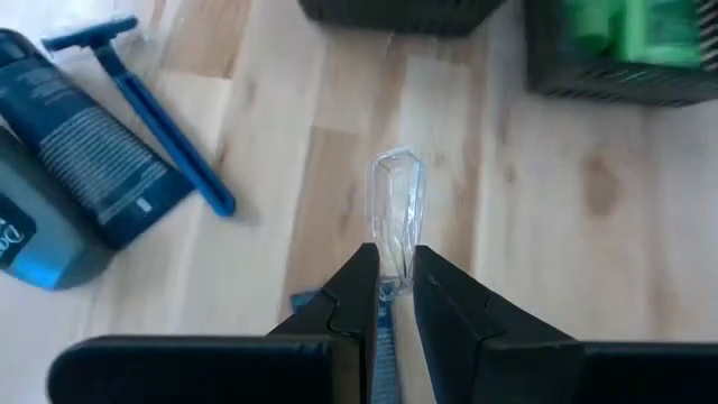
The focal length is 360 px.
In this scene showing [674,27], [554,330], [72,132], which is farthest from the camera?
[674,27]

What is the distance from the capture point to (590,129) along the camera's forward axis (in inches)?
7.58

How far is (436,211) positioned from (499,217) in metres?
0.032

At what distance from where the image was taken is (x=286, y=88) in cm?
18.6

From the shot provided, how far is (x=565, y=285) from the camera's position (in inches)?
6.90

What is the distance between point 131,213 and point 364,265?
0.129 m

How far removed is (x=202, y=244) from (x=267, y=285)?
0.118ft

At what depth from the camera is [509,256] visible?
17.6 centimetres

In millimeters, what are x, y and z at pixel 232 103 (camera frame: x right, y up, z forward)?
(-65, 51, 182)

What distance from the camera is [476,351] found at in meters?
0.060

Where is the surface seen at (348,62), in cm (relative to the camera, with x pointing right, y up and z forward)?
(-0.7, 7.5, 19.1)

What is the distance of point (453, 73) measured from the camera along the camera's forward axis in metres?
0.194

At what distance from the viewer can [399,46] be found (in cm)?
19.5

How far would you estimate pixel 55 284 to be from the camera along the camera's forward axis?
0.485 feet

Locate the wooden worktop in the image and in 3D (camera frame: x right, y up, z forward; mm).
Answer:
(539,225), at (89, -10, 180)

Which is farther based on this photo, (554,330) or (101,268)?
(101,268)

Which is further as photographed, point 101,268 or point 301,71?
point 301,71

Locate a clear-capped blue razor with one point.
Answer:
[395,219]

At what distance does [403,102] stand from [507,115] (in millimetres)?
56
